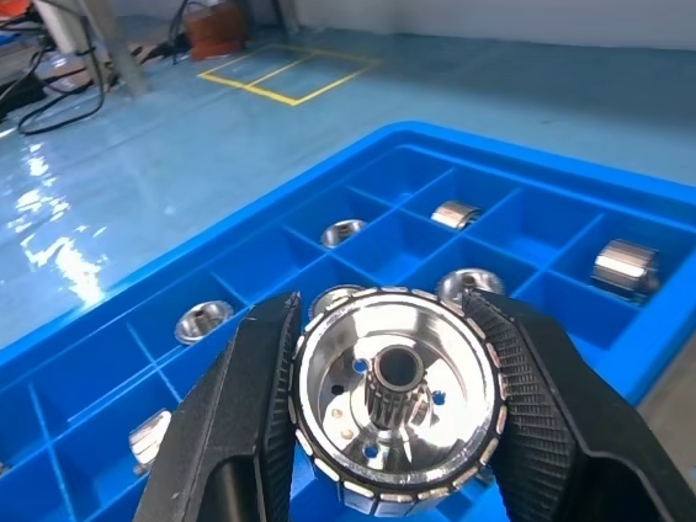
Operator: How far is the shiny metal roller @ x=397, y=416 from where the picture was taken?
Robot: 7.9 centimetres
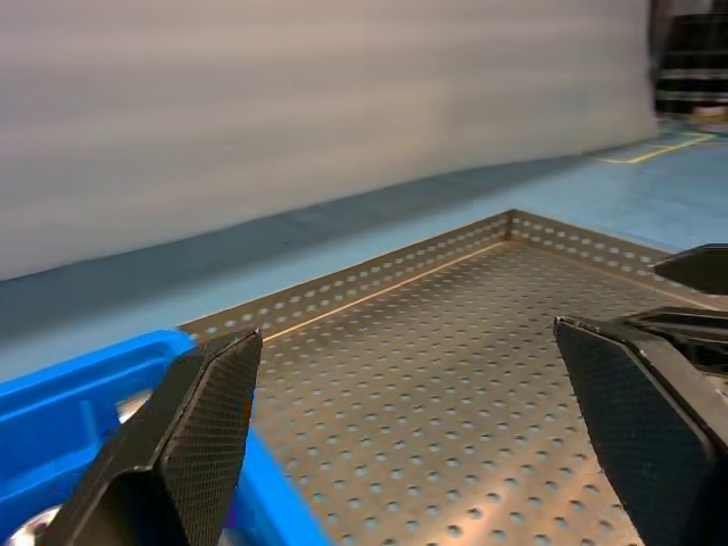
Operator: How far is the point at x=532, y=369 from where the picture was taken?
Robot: 36.9 centimetres
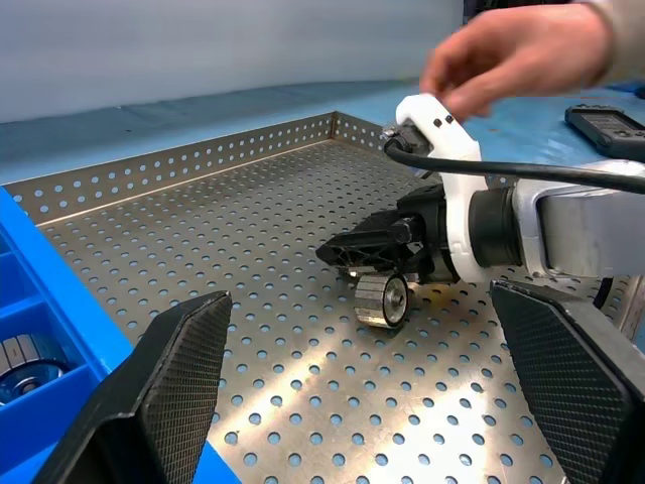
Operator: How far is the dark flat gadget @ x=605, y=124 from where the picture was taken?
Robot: 69.8 centimetres
